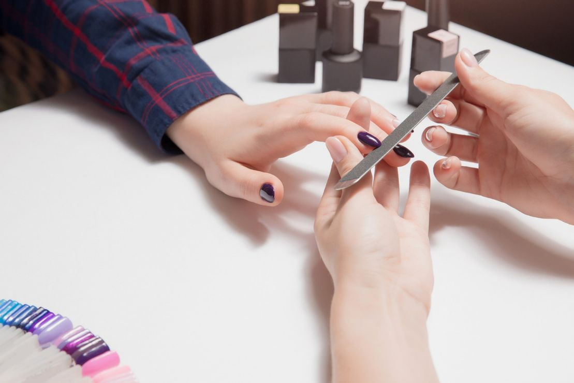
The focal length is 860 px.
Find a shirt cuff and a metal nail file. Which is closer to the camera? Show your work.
Shirt cuff: pixel (172, 94), depth ≈ 73.0 cm
Metal nail file: pixel (402, 129), depth ≈ 60.7 cm
Depths: 60.7 < 73.0
Answer: metal nail file
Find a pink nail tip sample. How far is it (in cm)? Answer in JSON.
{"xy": [100, 363], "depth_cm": 53.5}
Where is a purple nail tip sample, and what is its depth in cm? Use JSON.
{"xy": [55, 330], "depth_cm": 54.9}
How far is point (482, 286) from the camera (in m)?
0.586
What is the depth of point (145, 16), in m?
0.763
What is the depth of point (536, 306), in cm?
57.2
